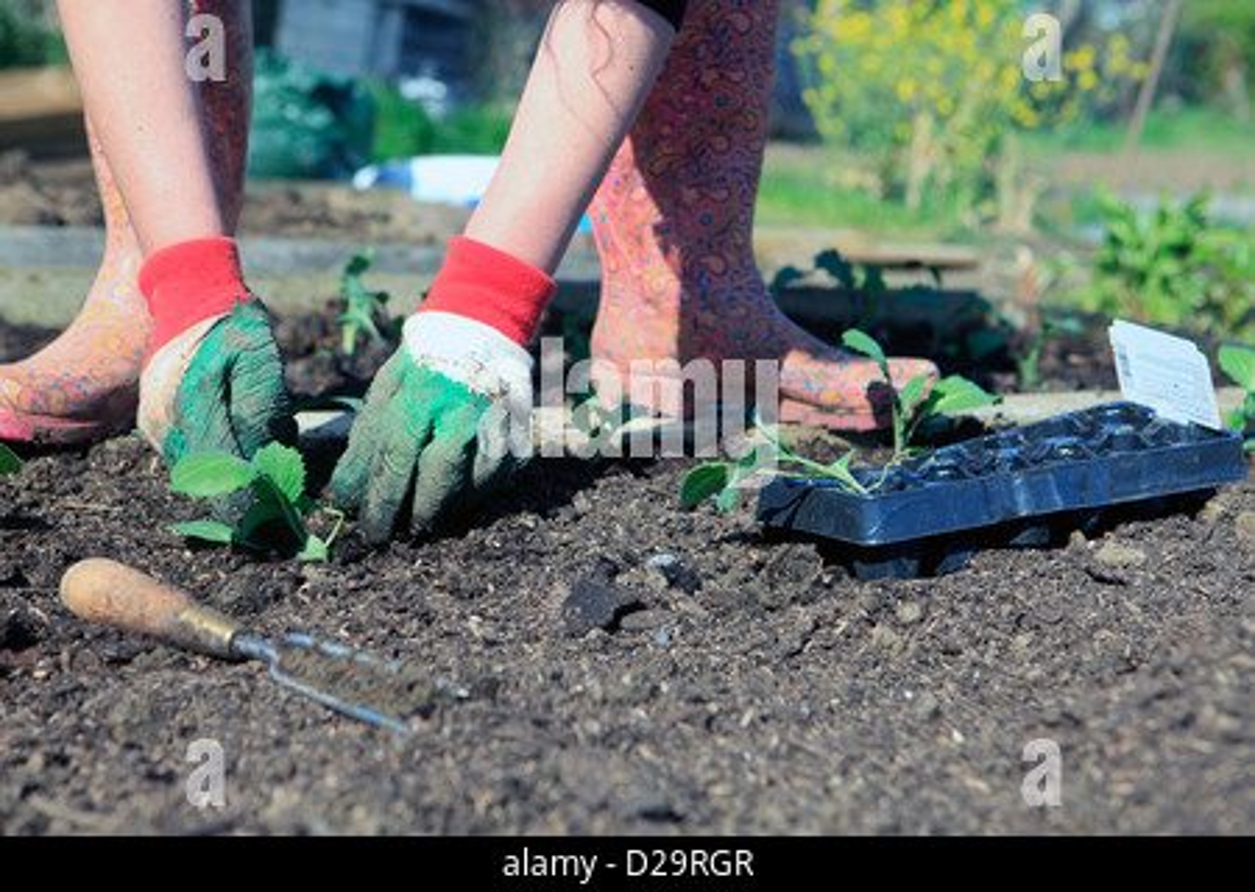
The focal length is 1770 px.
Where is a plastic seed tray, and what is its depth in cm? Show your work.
Location: (1005, 486)
Edges: (759, 519), (1239, 447)
Apparent size = sqrt((1239 - 759)**2 + (519 - 447)**2) = 485 px
Real size ~ 31.6 cm
Depth = focal length * real size / apparent size = 1770 * 31.6 / 485 = 115.3 cm
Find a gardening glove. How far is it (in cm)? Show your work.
Location: (447, 400)
Edges: (380, 542), (514, 260)
Apparent size = sqrt((514 - 380)**2 + (542 - 260)**2) = 312 px
Real size ~ 19.6 cm
Depth = focal length * real size / apparent size = 1770 * 19.6 / 312 = 111.2 cm
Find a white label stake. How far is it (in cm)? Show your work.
Location: (1164, 374)
Edges: (1111, 327), (1220, 422)
Apparent size = sqrt((1220 - 1111)**2 + (422 - 327)**2) = 145 px
Real size ~ 10.2 cm
Depth = focal length * real size / apparent size = 1770 * 10.2 / 145 = 124.5 cm
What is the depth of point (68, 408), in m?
1.297
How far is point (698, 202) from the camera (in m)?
1.373
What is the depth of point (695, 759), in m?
0.938
